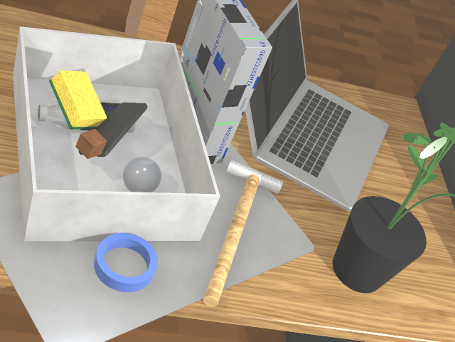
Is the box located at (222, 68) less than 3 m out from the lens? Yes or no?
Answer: yes
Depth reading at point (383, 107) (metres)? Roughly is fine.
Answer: I'd say 1.7 m.
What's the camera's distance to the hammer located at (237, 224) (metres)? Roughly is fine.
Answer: Around 1.3 m.
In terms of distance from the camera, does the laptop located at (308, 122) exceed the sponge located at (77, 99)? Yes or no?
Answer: yes
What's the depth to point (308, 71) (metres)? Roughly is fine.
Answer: It's about 3.5 m away.
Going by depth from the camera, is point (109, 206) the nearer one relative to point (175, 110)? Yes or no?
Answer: yes
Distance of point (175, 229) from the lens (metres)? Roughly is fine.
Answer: Approximately 1.2 m.
